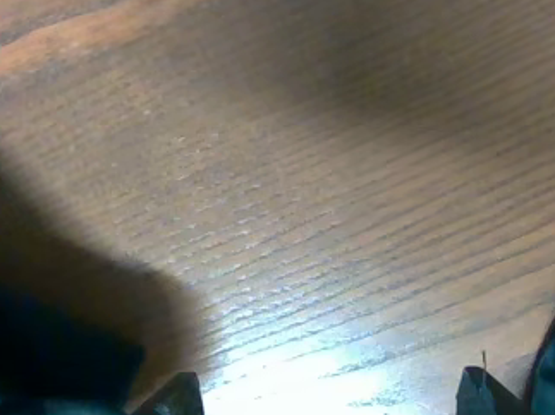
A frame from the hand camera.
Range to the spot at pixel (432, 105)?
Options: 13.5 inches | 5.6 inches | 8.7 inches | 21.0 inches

8.7 inches

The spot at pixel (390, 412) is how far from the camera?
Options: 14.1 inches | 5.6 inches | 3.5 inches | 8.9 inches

8.9 inches

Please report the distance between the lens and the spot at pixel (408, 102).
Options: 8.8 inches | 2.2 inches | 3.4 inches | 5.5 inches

8.8 inches

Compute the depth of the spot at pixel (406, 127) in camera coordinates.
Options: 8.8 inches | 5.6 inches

8.8 inches

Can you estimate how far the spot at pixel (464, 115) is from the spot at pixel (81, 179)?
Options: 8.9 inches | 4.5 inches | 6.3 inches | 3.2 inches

6.3 inches

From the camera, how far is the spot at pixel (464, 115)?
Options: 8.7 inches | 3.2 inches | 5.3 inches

8.7 inches

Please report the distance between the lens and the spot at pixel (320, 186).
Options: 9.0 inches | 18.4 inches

9.0 inches

